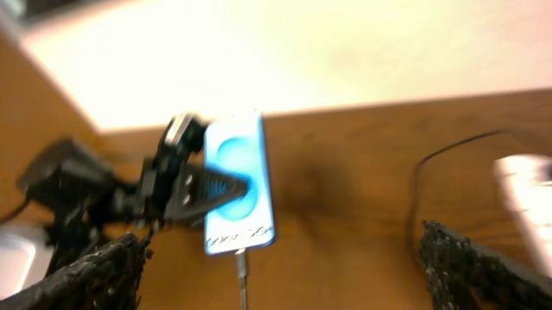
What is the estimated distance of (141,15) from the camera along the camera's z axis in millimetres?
650

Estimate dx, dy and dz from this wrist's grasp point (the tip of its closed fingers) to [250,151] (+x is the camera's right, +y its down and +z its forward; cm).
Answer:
(-2.5, -3.8, 21.4)

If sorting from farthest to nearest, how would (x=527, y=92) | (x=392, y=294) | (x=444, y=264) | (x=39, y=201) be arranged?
(x=527, y=92), (x=392, y=294), (x=39, y=201), (x=444, y=264)

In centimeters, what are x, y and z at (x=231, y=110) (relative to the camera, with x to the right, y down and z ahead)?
(-11.7, -12.2, 78.6)

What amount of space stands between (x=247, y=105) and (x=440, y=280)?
70.8 centimetres

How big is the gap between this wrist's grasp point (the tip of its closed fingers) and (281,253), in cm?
40.1

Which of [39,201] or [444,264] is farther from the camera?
[39,201]

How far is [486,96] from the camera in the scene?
22.86 inches

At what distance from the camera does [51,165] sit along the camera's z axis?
10.50 inches

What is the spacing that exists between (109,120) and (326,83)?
0.745 metres

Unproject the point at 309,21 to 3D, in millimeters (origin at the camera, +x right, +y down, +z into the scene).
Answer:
(73, -272, 569)

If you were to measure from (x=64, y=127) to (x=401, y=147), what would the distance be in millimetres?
1021

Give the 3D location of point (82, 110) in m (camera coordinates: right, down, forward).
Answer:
(-0.653, -0.149, 0.949)

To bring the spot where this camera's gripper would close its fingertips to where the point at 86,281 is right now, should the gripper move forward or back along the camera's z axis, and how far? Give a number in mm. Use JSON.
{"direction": "back", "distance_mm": 27}

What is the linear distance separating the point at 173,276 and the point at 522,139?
2.182ft

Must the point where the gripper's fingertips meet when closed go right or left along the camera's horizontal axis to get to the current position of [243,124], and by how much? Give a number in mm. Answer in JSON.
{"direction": "left", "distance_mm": 35}

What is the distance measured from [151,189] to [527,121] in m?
0.636

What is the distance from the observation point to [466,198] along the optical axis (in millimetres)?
442

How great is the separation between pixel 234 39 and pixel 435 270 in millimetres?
640

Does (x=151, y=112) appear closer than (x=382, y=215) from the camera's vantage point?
No

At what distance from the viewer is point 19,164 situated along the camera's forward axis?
31.69 inches

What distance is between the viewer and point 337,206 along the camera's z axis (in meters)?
0.504

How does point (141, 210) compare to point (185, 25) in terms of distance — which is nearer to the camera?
point (141, 210)

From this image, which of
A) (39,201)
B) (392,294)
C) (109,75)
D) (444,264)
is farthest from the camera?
(109,75)

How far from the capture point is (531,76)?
1.774 ft

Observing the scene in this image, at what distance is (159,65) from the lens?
2.414ft

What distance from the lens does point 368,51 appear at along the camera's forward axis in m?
0.582
